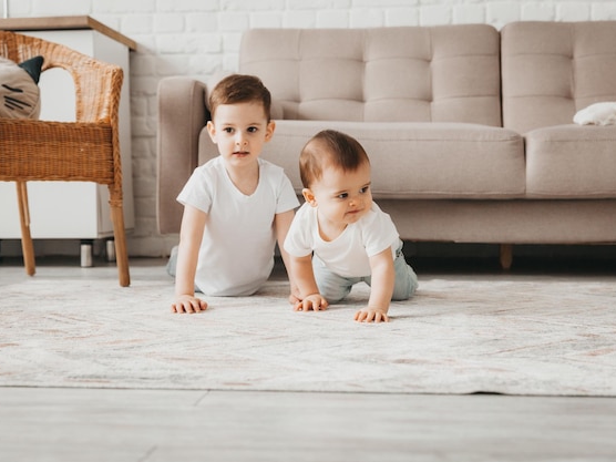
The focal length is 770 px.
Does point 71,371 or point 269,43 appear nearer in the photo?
point 71,371

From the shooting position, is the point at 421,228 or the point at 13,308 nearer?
the point at 13,308

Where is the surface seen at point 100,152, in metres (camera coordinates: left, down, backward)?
(0.58, -0.22, -2.13)

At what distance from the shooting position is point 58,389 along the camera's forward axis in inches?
40.2

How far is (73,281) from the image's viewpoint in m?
2.27

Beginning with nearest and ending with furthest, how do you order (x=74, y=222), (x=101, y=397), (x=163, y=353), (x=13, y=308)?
(x=101, y=397)
(x=163, y=353)
(x=13, y=308)
(x=74, y=222)

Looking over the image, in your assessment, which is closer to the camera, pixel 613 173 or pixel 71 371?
pixel 71 371

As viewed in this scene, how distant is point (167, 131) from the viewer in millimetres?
2252

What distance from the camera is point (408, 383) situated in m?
1.02

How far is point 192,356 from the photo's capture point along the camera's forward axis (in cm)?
120

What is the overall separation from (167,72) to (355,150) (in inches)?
72.7

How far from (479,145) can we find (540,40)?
0.85 m

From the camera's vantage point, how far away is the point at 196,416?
89 cm

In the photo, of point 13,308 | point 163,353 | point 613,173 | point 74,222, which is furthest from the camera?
point 74,222

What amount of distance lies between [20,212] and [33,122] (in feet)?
1.78

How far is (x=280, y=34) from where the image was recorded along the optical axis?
291 centimetres

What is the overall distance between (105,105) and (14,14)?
1300 millimetres

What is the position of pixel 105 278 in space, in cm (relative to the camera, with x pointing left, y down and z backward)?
(63, 15, -240)

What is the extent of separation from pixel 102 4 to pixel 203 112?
1.22 m

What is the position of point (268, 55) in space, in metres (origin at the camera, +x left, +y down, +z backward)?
(0.15, -0.66, -2.88)

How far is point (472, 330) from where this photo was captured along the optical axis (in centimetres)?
142

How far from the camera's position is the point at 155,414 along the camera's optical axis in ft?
2.95

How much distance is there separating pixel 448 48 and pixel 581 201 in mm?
878
